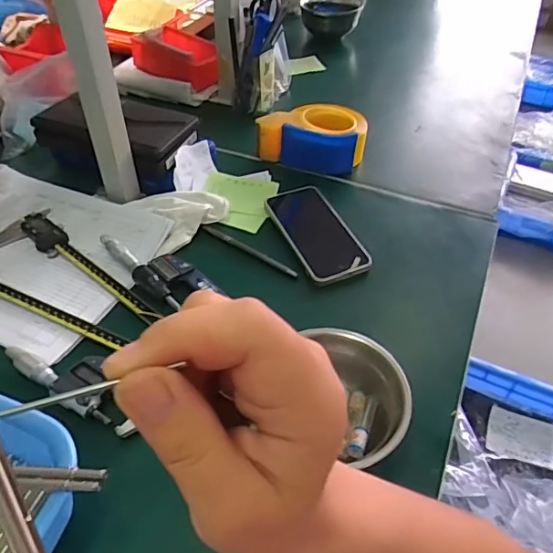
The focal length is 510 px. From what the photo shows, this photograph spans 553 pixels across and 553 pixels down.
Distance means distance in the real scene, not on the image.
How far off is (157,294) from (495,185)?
462 millimetres

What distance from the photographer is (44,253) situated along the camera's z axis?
582 millimetres

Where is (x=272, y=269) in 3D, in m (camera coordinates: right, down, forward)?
(-0.005, -0.008, 0.572)

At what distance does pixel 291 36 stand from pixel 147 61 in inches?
13.54

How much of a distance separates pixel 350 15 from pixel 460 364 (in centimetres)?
70.6

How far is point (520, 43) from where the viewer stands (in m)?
0.948

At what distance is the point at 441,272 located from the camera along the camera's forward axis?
56.6 centimetres

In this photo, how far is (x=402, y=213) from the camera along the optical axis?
0.628 metres

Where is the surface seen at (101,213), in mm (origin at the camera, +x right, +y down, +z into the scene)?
(-206, -75, 604)

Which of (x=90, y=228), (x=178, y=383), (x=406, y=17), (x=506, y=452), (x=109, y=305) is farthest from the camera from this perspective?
(x=406, y=17)

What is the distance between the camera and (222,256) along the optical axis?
23.34 inches

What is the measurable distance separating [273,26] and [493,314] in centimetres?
125.2

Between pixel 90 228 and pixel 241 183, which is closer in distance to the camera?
pixel 90 228

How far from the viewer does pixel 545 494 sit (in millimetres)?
692

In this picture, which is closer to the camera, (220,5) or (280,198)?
(280,198)

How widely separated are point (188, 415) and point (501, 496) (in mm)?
717

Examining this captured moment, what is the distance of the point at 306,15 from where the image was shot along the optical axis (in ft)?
3.115

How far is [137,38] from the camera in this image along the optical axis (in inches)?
31.91

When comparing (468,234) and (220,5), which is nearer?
(468,234)

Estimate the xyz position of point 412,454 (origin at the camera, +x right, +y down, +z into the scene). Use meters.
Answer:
(0.115, 0.150, 0.431)

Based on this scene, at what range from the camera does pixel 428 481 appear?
1.352 ft

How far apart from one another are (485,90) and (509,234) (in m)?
0.808

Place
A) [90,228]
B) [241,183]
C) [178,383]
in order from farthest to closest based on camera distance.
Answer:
[241,183], [90,228], [178,383]
